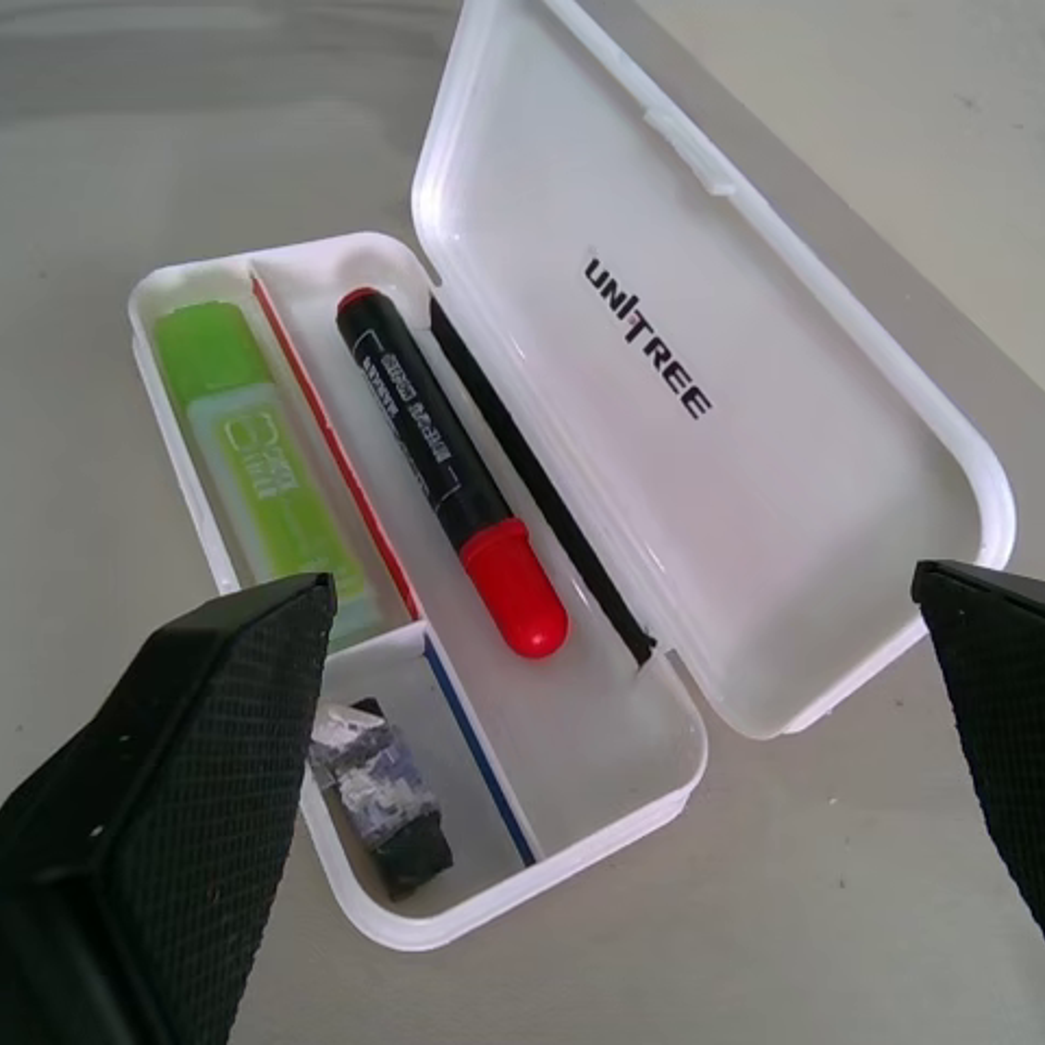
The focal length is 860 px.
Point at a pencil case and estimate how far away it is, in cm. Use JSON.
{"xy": [745, 414], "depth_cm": 19.2}
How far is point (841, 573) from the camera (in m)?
0.180
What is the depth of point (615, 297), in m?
0.219
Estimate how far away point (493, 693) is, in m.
0.217
